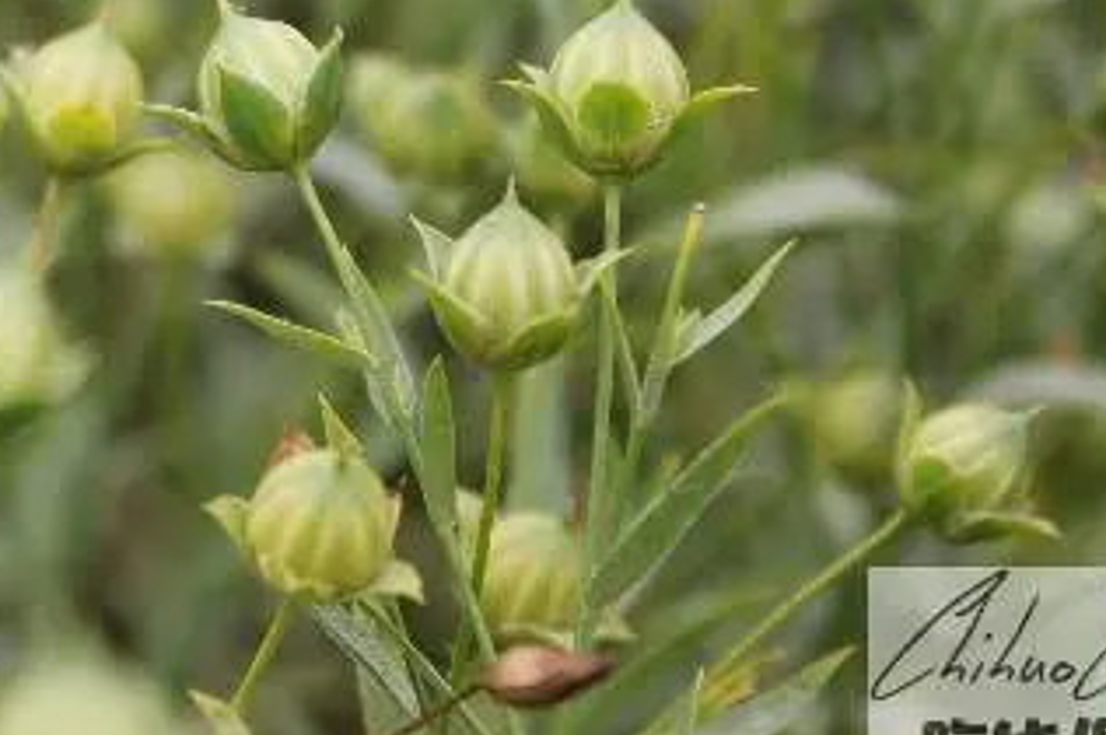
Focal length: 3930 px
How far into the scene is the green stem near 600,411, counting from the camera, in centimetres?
Roughly 17.5 centimeters
